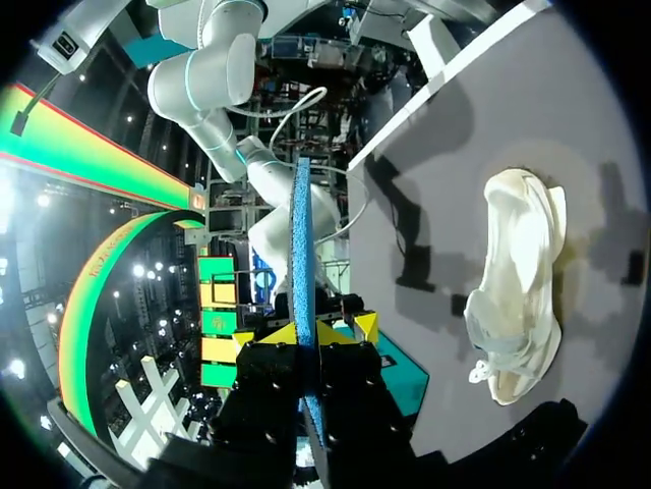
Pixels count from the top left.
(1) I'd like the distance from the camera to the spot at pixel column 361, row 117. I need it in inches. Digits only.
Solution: 97.2
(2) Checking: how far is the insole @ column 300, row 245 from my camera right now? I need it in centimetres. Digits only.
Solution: 9.0
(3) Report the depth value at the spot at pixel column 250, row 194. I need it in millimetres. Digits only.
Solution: 2187
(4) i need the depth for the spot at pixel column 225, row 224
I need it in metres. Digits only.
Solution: 2.157
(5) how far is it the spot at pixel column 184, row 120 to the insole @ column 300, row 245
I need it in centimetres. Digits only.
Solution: 41.4
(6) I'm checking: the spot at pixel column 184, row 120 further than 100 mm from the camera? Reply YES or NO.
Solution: YES.
